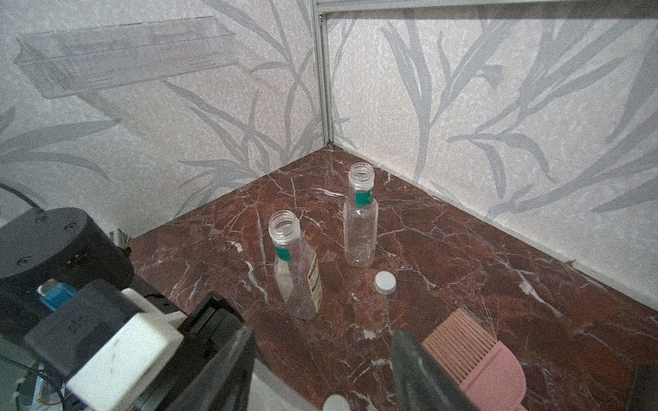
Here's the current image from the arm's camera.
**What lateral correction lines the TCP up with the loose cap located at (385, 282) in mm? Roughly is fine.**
Right: 117 mm

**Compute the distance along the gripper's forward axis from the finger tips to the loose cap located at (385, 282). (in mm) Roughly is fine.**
Roughly 267 mm

